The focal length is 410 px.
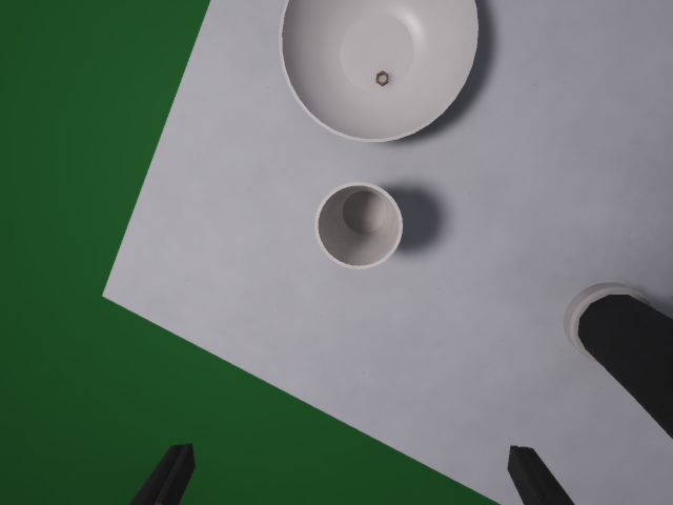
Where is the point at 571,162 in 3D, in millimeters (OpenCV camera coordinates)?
(248, -95, 429)

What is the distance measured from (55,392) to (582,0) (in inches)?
78.09

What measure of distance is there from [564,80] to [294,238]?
0.329 metres

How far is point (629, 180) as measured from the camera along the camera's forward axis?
42.7 centimetres

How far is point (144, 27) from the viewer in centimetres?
126.7

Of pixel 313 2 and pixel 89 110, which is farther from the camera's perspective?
pixel 89 110

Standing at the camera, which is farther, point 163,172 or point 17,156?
point 17,156

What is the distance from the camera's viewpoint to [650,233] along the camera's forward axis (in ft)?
1.429

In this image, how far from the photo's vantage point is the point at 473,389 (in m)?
0.498

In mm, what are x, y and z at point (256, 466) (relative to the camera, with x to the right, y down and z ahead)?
(-311, 828, 1575)

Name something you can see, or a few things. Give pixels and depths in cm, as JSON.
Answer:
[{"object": "nut", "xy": [386, 75], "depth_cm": 42.2}, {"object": "cup", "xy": [359, 225], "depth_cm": 46.6}, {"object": "bowl", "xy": [369, 44], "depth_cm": 42.3}]

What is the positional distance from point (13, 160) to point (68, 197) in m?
0.228

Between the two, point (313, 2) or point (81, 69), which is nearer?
point (313, 2)

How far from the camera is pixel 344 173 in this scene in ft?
1.506

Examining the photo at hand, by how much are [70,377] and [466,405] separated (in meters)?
1.637

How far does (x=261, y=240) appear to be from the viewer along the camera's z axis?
1.600ft

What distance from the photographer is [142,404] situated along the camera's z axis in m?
1.574

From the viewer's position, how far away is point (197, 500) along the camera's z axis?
5.393 ft
